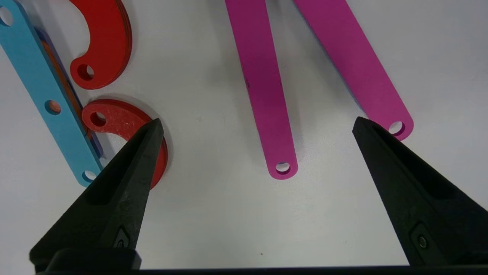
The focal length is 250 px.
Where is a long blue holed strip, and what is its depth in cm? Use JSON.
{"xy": [19, 38], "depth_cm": 13.2}
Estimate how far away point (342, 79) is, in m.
0.146
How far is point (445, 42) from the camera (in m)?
0.136
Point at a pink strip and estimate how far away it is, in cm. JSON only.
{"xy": [248, 12], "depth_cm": 12.6}
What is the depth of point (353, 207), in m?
0.185
